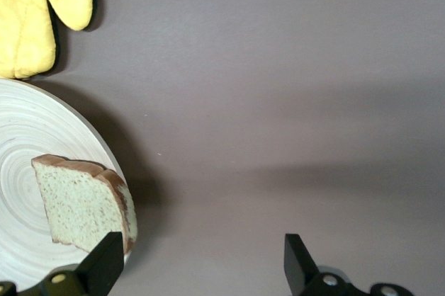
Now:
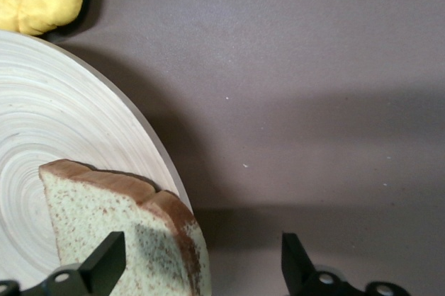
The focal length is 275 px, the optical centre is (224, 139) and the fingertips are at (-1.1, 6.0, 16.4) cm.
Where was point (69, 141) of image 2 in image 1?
[50, 143]
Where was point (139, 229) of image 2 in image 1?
[94, 190]
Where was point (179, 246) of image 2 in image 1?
[114, 196]
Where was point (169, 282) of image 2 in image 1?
[111, 217]
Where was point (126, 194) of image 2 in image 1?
[86, 171]
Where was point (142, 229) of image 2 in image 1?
[96, 190]
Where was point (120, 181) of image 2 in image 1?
[83, 165]
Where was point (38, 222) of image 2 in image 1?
[30, 196]
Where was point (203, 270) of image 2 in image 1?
[129, 210]
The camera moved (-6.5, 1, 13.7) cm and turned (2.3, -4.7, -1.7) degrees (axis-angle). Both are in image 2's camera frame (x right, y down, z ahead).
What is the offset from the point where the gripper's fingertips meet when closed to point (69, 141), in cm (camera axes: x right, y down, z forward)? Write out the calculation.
In image 1: (50, 143)
Lens distortion: small, but the point shifts too little to triangulate reliably
Depth by eye ~ 19.8 cm
Right of the camera = (x - centre x) * depth / focal length = (69 - 224) * 19.8 / 275 = -11.2 cm
Down from the camera = (y - centre y) * depth / focal length = (141 - 139) * 19.8 / 275 = 0.1 cm
From the fingertips = (right, down, depth) - fingertips = (-11.2, 0.1, 19.8) - (-1.1, 6.0, 16.4) = (-10.1, -5.9, 3.4) cm
Would closing now pinch that exact spot? no
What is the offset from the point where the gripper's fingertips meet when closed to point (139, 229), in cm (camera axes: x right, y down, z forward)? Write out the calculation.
In image 1: (94, 190)
Lens distortion: small
Corrected for the turn = (94, 190) rotated by (-2.3, 4.7, 1.7) degrees = (118, 196)
Shift in y = 196 - 229 = -33 px
Pixels from centre = 196 - 139 = 57 px
Depth = (focal length * move down - pixels from centre * move ahead) / shift = (275 * 1 - 57 * 13.7) / (-33) = (275 - 780.9) / (-33) = -505.9 / (-33) = 15.3 cm
Right of the camera = (x - centre x) * depth / focal length = (139 - 224) * 15.3 / 275 = -4.7 cm
Down from the camera = (y - centre y) * depth / focal length = (229 - 139) * 15.3 / 275 = 5.0 cm
From the fingertips = (right, down, depth) - fingertips = (-4.7, 5.0, 15.3) - (-1.1, 6.0, 16.4) = (-3.6, -1.0, -1.1) cm
Would closing now pinch that exact spot? maybe
